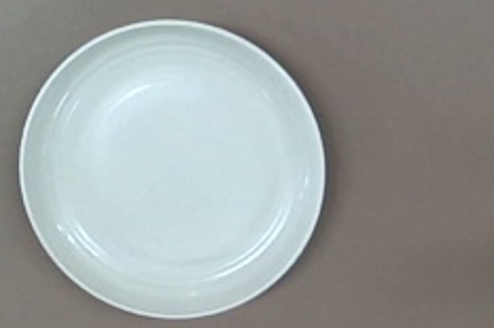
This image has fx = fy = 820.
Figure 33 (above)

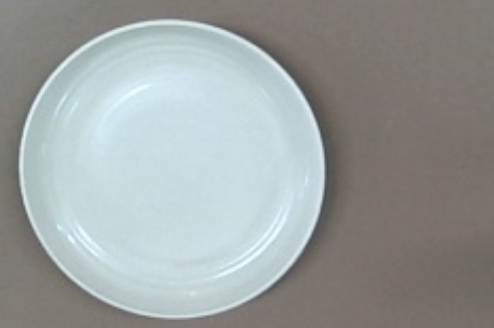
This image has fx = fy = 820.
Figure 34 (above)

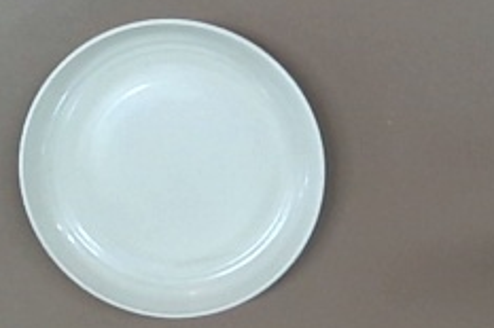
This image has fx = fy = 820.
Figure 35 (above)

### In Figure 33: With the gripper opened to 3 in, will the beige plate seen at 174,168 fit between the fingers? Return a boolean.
False

